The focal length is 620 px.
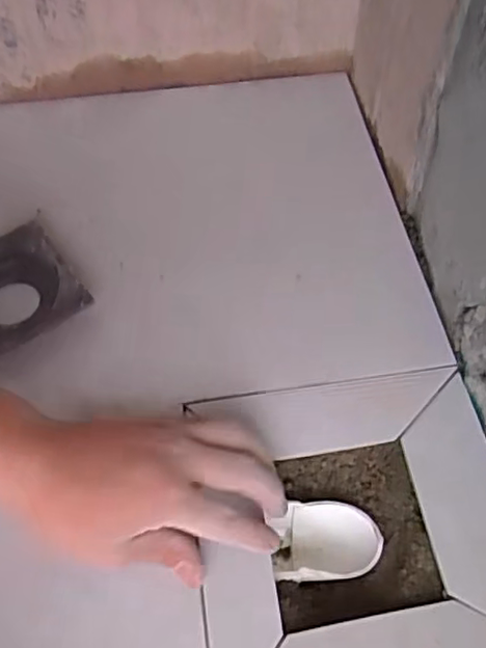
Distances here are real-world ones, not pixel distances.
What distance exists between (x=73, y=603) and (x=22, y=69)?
0.46m

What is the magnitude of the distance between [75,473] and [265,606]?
13.9cm

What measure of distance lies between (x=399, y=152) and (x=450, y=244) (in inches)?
4.58

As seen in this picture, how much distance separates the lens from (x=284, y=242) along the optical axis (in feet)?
1.85

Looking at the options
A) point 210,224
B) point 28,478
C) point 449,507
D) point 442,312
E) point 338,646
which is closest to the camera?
point 28,478

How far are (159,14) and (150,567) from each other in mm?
465

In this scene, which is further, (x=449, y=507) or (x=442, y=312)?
(x=442, y=312)

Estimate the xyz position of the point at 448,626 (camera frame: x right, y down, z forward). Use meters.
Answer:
(0.121, 0.178, 0.375)

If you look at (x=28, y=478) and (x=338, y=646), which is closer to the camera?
(x=28, y=478)

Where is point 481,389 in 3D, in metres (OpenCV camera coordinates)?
(0.164, 0.045, 0.429)

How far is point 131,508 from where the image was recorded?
346 millimetres

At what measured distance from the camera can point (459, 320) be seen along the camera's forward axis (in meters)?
0.45

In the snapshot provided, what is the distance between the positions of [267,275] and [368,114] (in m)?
0.19

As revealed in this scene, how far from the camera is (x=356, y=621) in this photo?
378 millimetres

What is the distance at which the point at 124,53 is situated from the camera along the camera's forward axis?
1.912 feet

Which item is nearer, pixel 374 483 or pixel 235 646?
pixel 235 646

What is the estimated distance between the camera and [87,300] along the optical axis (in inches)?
18.50

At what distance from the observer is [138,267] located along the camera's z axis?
0.57 meters

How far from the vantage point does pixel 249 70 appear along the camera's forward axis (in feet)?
2.04

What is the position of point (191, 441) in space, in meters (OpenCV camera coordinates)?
(-0.030, 0.068, 0.368)

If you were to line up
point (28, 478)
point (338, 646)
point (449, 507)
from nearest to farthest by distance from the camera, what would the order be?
point (28, 478) < point (338, 646) < point (449, 507)

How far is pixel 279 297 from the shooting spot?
0.58 meters

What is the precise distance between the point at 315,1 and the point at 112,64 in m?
0.20
